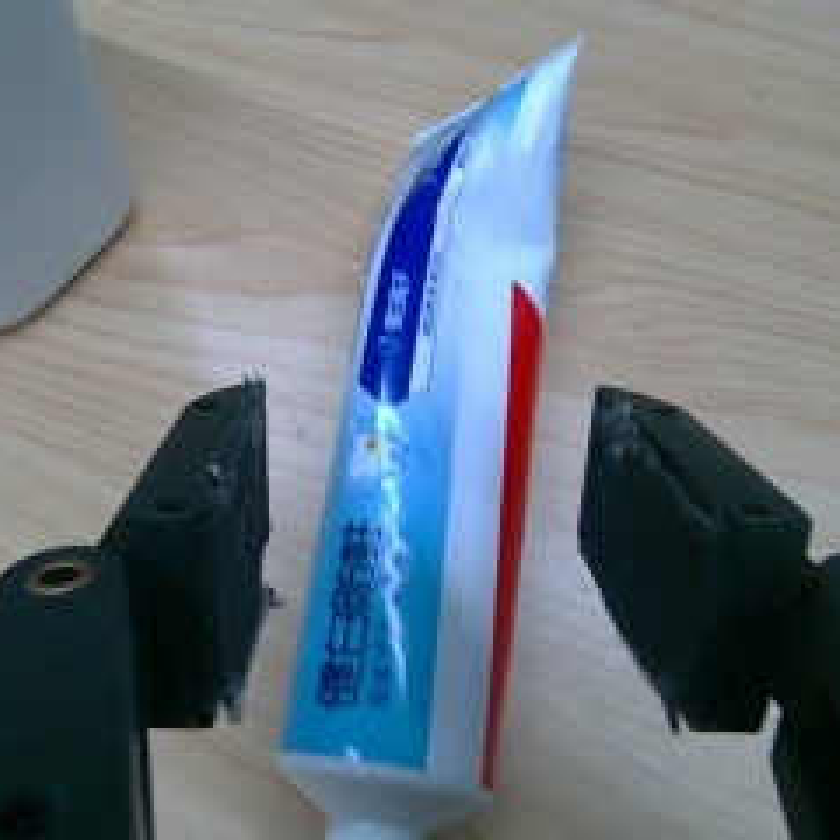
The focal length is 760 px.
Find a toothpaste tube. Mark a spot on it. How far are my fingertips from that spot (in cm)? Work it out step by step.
Where the fingertips would meet: pixel (426, 464), depth ≈ 11.2 cm
Toothpaste tube: pixel (407, 638), depth ≈ 12.4 cm
Ahead = object depth − fingertip depth = 12.4 − 11.2 = 1.2 cm
Right of the fingertips ≈ -0.2 cm
Down from the fingertips ≈ 2.9 cm
Total distance = √(ahead² + right² + down²) = √(1.2² + (-0.2)² + 2.9²) = 3.1 cm
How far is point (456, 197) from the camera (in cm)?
17.5
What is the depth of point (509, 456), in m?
0.152
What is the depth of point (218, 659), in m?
0.076
